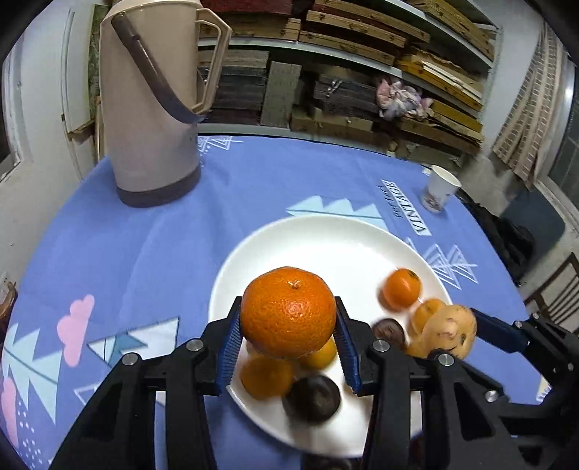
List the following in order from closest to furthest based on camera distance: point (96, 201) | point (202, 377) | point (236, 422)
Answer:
point (202, 377)
point (236, 422)
point (96, 201)

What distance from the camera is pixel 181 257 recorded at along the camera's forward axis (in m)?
0.245

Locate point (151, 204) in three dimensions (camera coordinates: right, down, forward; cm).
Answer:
(-20.9, -4.9, 29.9)

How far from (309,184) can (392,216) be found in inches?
6.16

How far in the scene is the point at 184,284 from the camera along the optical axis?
22.1cm

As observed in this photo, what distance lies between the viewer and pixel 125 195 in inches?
11.28

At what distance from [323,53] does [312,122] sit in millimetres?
422

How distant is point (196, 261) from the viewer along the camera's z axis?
24.4 cm

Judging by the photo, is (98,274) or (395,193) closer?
(98,274)

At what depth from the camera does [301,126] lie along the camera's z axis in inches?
47.21

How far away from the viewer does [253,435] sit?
0.419 ft

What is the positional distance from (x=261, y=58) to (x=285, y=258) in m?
1.169

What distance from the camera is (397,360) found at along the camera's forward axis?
65 mm

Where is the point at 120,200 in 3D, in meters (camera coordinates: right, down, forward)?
(-0.282, -0.062, 0.300)

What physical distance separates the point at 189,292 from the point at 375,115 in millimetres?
1349

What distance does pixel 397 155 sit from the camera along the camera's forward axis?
1231mm

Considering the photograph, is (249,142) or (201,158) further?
(249,142)
